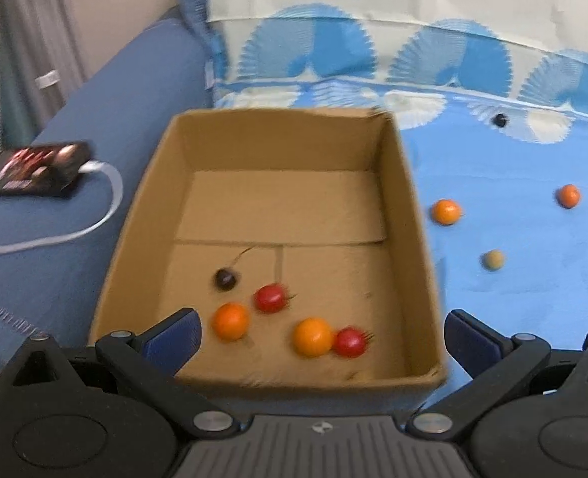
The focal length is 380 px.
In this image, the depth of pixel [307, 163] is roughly 51.8cm.
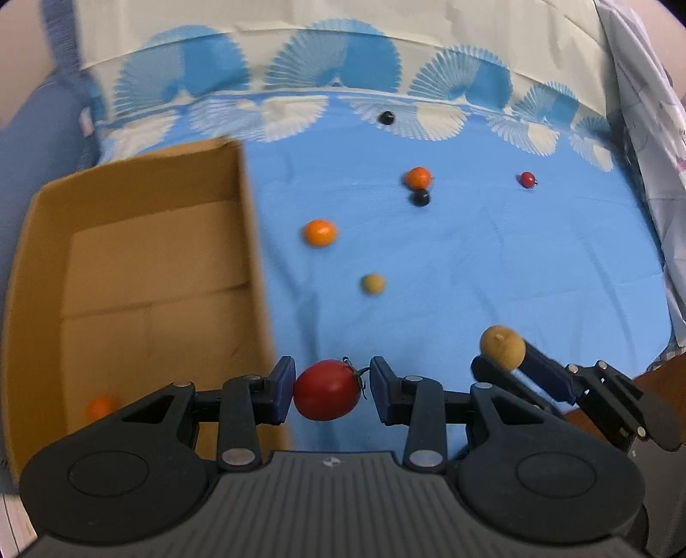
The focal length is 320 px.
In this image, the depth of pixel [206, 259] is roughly 35.7cm.
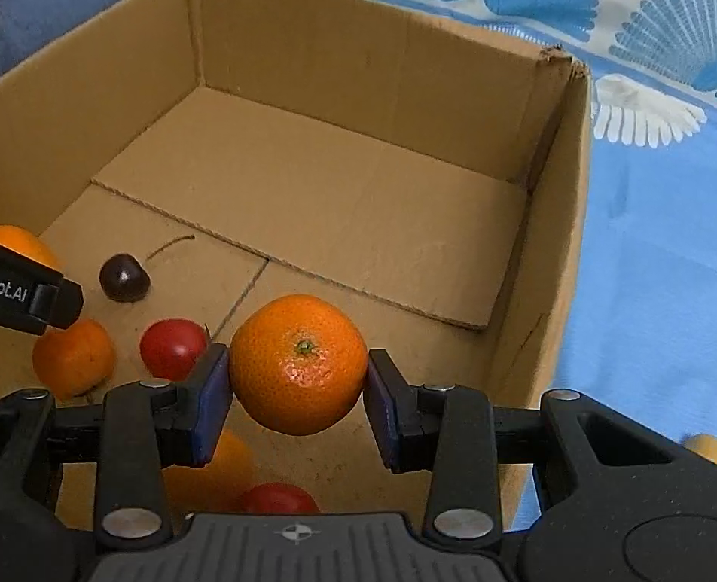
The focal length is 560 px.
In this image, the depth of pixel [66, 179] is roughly 31.1cm.
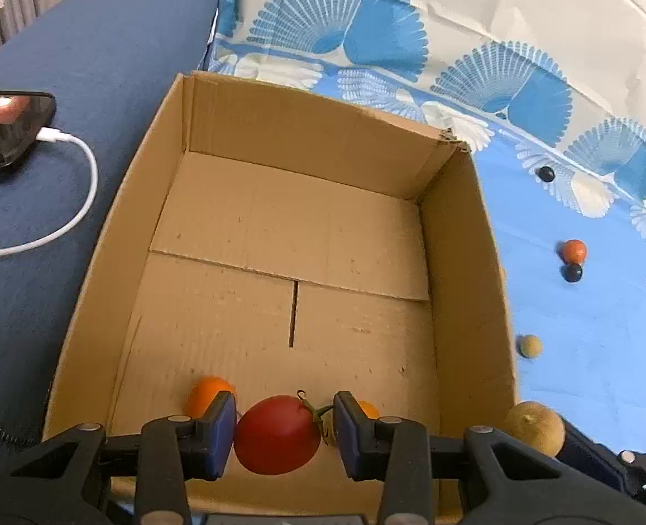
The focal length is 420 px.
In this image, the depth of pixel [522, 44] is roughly 54.8cm.
